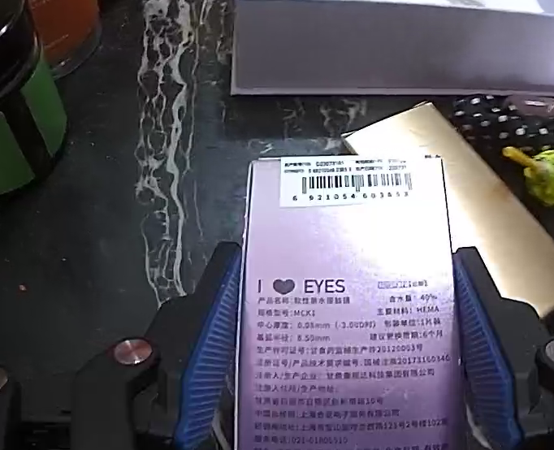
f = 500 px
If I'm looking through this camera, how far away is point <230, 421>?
Looks like 16.8 centimetres.

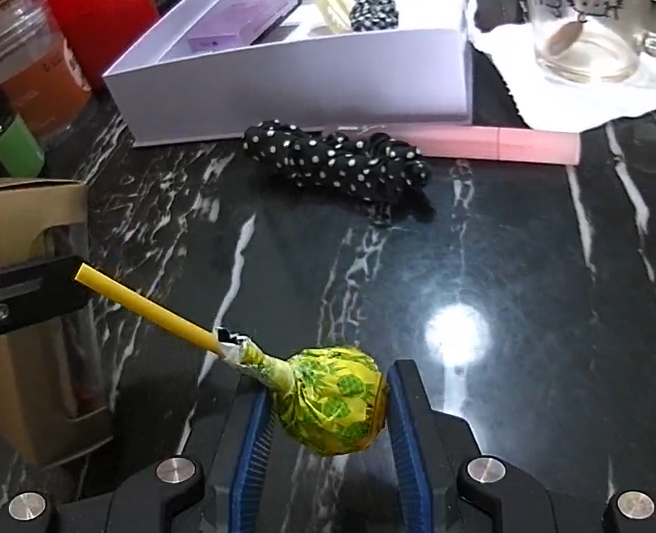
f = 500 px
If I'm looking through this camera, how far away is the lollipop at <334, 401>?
Looks like 10.5 centimetres.

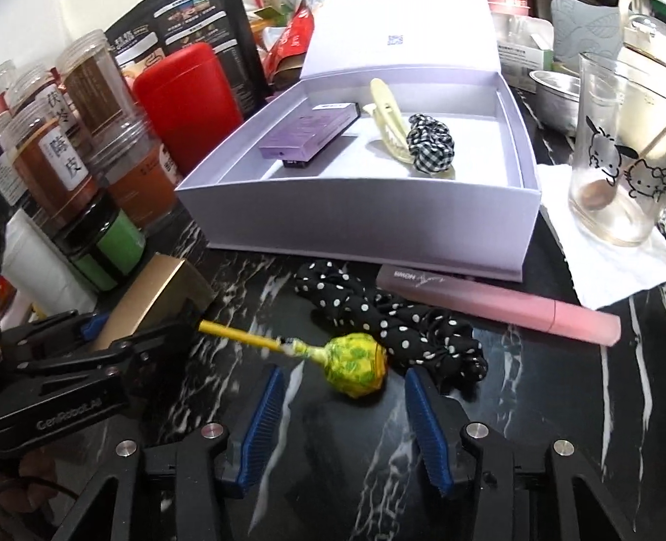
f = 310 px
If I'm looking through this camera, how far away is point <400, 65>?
Looks like 25.6 centimetres.

